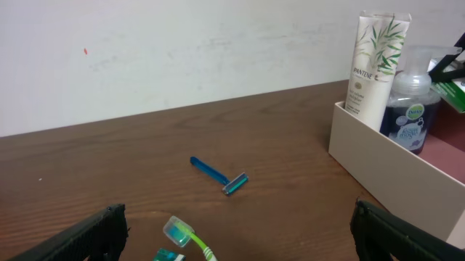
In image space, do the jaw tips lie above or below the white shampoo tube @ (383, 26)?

below

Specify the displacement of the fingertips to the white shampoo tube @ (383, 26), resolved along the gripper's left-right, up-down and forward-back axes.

right: 0.166 meters, up: 0.062 meters, forward: 0.215 meters

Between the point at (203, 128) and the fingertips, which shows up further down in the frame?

the fingertips

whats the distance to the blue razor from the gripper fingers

0.246 meters

